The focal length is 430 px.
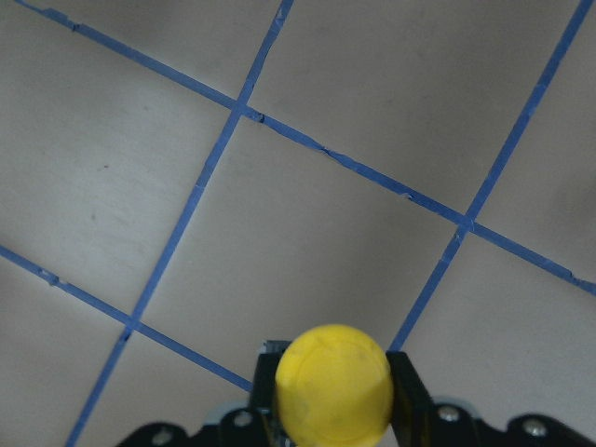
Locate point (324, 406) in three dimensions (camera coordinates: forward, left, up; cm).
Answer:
(13.1, -0.7, -5.6)

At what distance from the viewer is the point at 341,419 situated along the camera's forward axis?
13.1 cm

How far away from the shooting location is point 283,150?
16.16 inches

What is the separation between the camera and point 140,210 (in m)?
0.429

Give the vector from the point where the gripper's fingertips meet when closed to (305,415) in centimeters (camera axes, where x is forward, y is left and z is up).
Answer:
(-2.9, 1.0, -0.1)

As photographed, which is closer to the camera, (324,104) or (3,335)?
(324,104)

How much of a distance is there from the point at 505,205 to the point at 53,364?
18.85 inches

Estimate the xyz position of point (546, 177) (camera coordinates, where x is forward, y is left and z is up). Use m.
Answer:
(0.390, -0.222, 0.042)

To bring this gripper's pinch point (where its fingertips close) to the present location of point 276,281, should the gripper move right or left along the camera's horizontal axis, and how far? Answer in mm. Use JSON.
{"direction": "left", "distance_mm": 35}

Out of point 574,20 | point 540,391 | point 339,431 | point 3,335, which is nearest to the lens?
point 339,431

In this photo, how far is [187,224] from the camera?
0.426 meters

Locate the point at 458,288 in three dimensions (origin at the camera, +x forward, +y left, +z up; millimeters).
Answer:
(406, -149, -61)

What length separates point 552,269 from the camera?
1.300 feet

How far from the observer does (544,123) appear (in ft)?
1.266

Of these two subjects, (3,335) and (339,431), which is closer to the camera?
(339,431)

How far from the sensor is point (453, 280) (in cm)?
40.6

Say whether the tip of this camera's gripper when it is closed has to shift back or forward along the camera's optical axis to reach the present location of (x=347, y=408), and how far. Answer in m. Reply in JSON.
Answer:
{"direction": "back", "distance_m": 0.029}

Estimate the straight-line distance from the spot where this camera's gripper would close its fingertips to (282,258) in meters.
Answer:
0.262

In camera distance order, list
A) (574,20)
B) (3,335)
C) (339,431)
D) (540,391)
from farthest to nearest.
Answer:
(3,335)
(540,391)
(574,20)
(339,431)

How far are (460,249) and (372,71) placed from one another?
183 mm

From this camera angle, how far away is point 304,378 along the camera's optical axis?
0.135 meters

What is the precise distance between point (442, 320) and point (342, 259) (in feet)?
0.364

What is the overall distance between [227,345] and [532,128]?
13.83 inches

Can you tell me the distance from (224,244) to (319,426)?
1.008 ft

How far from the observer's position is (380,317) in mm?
415

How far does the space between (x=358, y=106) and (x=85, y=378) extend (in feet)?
1.281

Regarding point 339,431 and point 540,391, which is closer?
point 339,431
